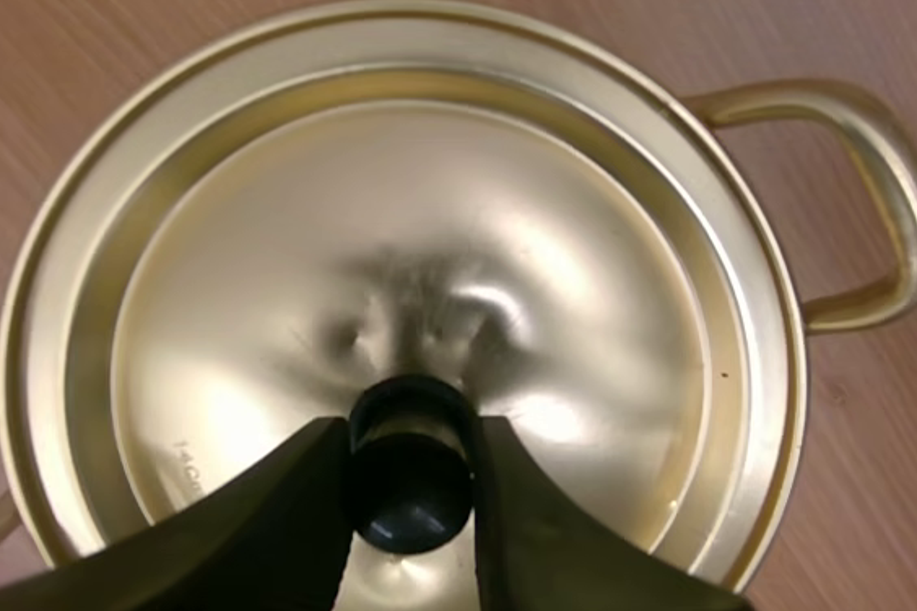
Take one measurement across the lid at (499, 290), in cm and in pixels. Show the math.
Actual size ~ 15.5 cm
Opposite edges: (19, 272), (792, 302)
Size in pixels = sqrt((792 - 19)**2 + (302 - 272)**2) = 774 px
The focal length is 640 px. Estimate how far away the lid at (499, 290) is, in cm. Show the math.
Distance = focal length * actual size / size in pixels = 640 * 15.5 / 774 = 12.8 cm
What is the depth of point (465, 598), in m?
0.146
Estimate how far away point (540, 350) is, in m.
0.140
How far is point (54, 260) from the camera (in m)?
0.125
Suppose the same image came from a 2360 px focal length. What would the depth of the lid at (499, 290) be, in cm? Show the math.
Distance = focal length * actual size / size in pixels = 2360 * 15.5 / 774 = 47.3 cm
